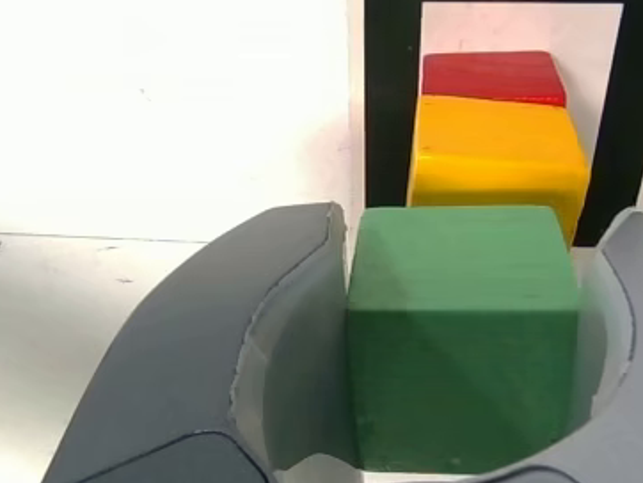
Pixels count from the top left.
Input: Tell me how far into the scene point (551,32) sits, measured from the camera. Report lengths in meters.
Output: About 0.218 m.
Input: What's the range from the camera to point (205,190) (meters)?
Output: About 0.265 m.
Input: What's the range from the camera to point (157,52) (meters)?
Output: About 0.238 m.
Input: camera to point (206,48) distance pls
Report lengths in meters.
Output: About 0.235 m.
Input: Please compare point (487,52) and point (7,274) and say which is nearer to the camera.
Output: Point (487,52).
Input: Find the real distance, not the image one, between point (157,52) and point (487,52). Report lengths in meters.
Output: About 0.110 m.
